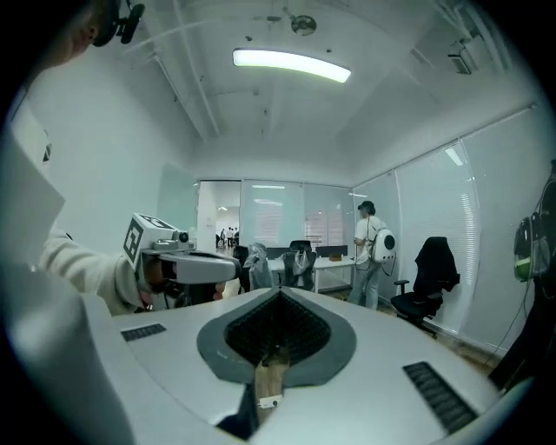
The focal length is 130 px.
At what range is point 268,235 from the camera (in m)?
2.439

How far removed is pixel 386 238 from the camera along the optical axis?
4.278ft

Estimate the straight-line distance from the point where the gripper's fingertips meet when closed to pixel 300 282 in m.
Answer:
1.839

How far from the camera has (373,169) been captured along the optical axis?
209.4 centimetres

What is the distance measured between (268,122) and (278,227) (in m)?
2.105

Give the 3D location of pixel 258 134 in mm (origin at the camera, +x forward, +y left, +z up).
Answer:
(2510, 536, 2000)

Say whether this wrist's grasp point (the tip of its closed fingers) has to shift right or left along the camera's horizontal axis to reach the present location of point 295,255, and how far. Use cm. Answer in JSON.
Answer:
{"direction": "right", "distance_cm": 18.0}

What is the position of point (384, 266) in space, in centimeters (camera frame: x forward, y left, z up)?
(186.4, -172.6, -69.2)

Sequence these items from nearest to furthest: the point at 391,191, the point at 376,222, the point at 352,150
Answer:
the point at 376,222 < the point at 391,191 < the point at 352,150

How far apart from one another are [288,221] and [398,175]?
2063mm

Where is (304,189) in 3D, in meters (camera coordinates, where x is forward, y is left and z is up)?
(2.583, -0.435, 0.724)

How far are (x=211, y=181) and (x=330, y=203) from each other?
2.485 m

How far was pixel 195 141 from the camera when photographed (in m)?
2.228

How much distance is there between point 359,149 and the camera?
2388 mm

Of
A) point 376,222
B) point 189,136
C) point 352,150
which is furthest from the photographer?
point 352,150

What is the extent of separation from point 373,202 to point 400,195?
0.571 m

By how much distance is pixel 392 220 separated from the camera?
1783 mm

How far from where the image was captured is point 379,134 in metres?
1.813

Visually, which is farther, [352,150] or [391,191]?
[352,150]

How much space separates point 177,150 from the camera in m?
1.779

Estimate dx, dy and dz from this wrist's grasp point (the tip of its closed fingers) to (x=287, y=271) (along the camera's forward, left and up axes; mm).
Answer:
(1727, -79, -608)

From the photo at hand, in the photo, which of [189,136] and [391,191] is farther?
[189,136]

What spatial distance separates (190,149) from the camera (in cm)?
214.5

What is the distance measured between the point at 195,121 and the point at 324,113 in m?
2.501

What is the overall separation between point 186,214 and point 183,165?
94.7 centimetres

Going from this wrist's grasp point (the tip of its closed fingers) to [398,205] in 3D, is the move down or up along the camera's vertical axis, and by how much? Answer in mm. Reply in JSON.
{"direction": "up", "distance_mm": 371}
